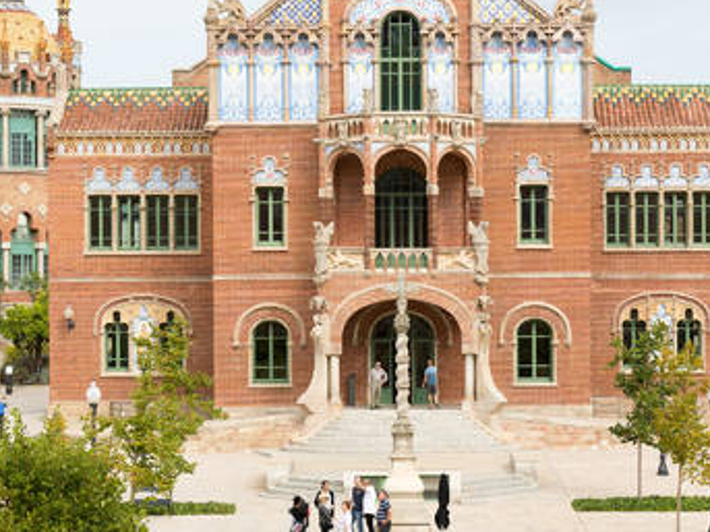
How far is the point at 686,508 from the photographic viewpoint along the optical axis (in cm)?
3659

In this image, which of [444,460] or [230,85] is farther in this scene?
[230,85]

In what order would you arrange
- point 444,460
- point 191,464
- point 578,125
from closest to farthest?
point 191,464, point 444,460, point 578,125

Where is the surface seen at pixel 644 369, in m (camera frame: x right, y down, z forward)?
(7.16, 2.55, 38.78)

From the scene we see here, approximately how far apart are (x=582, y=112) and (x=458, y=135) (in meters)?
4.31

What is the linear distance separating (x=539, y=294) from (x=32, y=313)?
30686mm

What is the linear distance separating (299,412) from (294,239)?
5.54m

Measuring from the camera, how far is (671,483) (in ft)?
133

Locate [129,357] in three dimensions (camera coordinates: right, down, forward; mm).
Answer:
(-7414, 2996, 52003)

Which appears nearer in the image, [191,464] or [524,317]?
[191,464]

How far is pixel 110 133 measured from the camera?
2033 inches

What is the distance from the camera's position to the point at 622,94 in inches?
2068

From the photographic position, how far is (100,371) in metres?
51.9

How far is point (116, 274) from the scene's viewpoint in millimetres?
51903

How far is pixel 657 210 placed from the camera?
51681 millimetres

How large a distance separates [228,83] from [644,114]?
13.7 m

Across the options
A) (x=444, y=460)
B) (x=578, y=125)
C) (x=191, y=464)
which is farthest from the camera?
(x=578, y=125)

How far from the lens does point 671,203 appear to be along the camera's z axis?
5174 centimetres

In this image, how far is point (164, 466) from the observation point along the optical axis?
105ft

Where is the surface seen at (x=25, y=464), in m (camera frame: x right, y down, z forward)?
(-3.88, 2.34, 18.64)

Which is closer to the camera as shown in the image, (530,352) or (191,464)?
(191,464)

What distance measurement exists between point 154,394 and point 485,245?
1490cm

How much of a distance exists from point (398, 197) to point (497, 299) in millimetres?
4532
